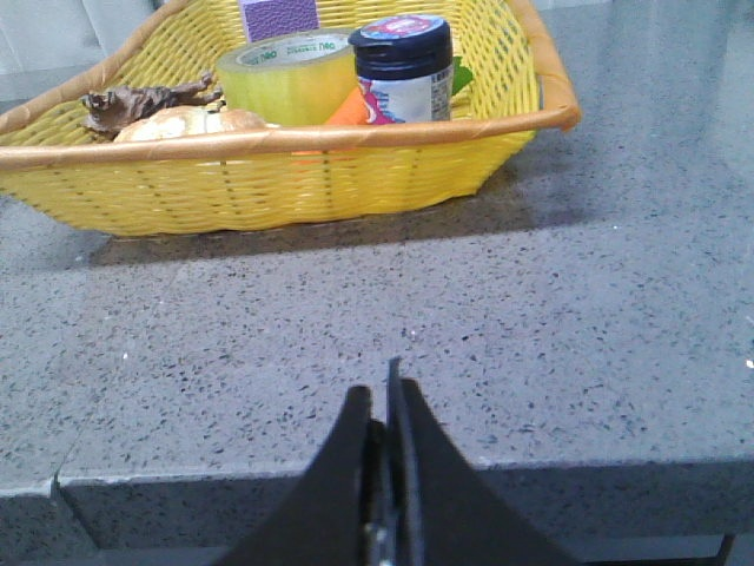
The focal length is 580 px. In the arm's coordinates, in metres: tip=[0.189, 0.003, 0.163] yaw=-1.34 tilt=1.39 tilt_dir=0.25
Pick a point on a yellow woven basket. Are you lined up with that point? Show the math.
Yellow woven basket: pixel (296, 182)
Spot straight below the gripper: below the picture
Gap right in the picture: about -0.041 m
Gap up in the picture: about 0.167 m
Picture right, in the arm's axes = (cos(yaw), sin(yaw)) = (cos(-1.34), sin(-1.34)) = (0.229, -0.973)
Picture up, in the arm's axes = (-sin(yaw), cos(yaw)) = (0.973, 0.229)
Move = gap right * picture right + gap up * picture up = -0.041 * (0.229, -0.973) + 0.167 * (0.973, 0.229) = (0.153, 0.078) m
New position = tip + move = (0.189, 0.003) + (0.153, 0.078) = (0.342, 0.081) m
Length of the move = sqrt(0.153^2 + 0.078^2) = 0.172 m
Lined up (within 0.02 m)? 0.172 >= 0.02, so no
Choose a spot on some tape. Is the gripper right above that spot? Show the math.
Tape: pixel (285, 73)
Spot straight below the gripper: below the picture
Gap right in the picture: about -0.056 m
Gap up in the picture: about 0.285 m
Picture right, in the arm's axes = (cos(yaw), sin(yaw)) = (cos(-1.34), sin(-1.34)) = (0.229, -0.973)
Picture up, in the arm's axes = (-sin(yaw), cos(yaw)) = (0.973, 0.229)
Move = gap right * picture right + gap up * picture up = -0.056 * (0.229, -0.973) + 0.285 * (0.973, 0.229) = (0.264, 0.120) m
New position = tip + move = (0.189, 0.003) + (0.264, 0.120) = (0.453, 0.123) m
Length of the move = sqrt(0.264^2 + 0.120^2) = 0.290 m
Lined up (within 0.02 m)? 0.290 >= 0.02, so no
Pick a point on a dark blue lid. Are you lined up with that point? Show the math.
Dark blue lid: pixel (403, 65)
Spot straight below the gripper: below the picture
Gap right in the picture: about 0.015 m
Gap up in the picture: about 0.196 m
Picture right, in the arm's axes = (cos(yaw), sin(yaw)) = (cos(-1.34), sin(-1.34)) = (0.229, -0.973)
Picture up, in the arm's axes = (-sin(yaw), cos(yaw)) = (0.973, 0.229)
Move = gap right * picture right + gap up * picture up = 0.015 * (0.229, -0.973) + 0.196 * (0.973, 0.229) = (0.194, 0.030) m
New position = tip + move = (0.189, 0.003) + (0.194, 0.030) = (0.383, 0.033) m
Length of the move = sqrt(0.194^2 + 0.030^2) = 0.196 m
Lined up (within 0.02 m)? 0.196 >= 0.02, so no
